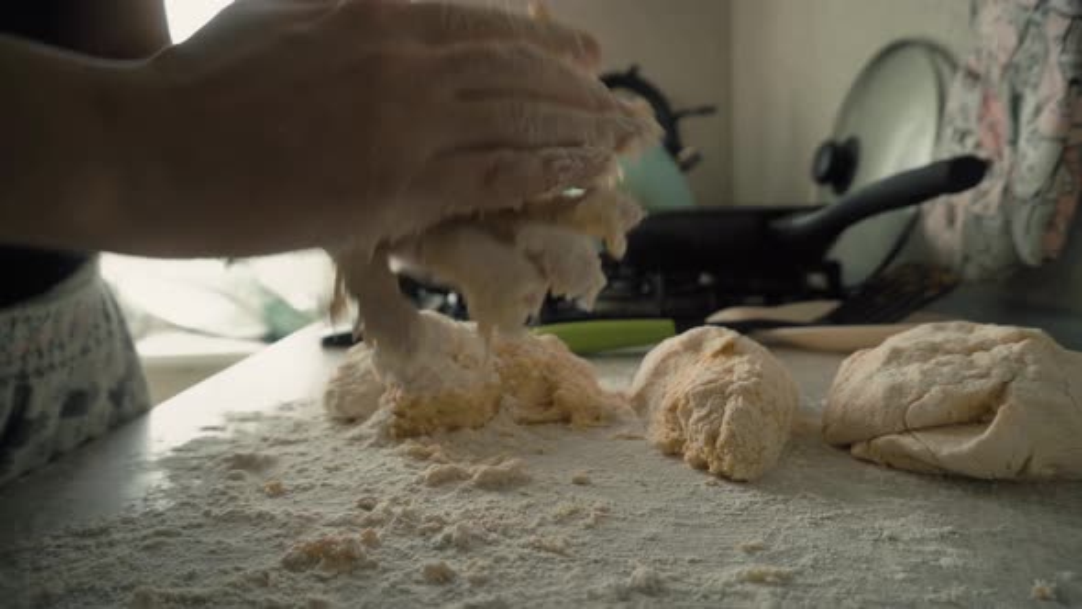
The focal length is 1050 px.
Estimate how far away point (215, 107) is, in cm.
47.8
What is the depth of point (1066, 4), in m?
0.764
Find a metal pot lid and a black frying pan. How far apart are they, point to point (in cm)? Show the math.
Metal pot lid: pixel (883, 145), depth ≈ 108.6 cm
Black frying pan: pixel (785, 222), depth ≈ 99.0 cm
Difference in the image plane ≈ 15.1 cm
Depth difference = 108.6 - 99.0 = 9.6 cm
Total distance = √(difference in the image plane² + depth difference²) = √(15.1² + 9.6²) = 17.9 cm
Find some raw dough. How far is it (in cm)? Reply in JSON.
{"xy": [488, 266], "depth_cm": 54.5}
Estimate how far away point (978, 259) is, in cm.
88.7
